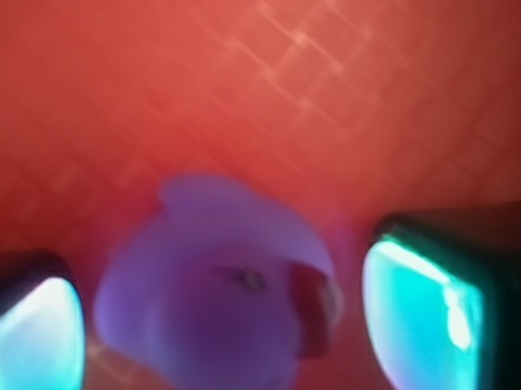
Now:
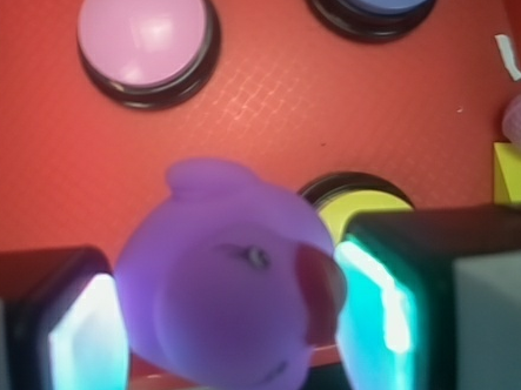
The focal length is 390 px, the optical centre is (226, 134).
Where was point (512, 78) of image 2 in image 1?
out of view
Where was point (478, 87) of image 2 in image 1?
out of view
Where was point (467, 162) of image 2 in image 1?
out of view
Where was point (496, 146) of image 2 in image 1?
out of view
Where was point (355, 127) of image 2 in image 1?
out of view
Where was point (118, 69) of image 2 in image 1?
out of view
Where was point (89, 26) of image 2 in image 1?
out of view
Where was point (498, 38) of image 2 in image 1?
out of view
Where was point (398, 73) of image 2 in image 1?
out of view
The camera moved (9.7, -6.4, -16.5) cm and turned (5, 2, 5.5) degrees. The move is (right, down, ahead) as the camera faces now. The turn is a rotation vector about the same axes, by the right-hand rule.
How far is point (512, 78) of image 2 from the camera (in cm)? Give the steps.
Same point in image 1: out of view, so can't triangulate
Estimated depth ≈ 27.6 cm
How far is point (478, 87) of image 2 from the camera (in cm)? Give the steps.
Same point in image 1: out of view, so can't triangulate
Estimated depth ≈ 27.4 cm
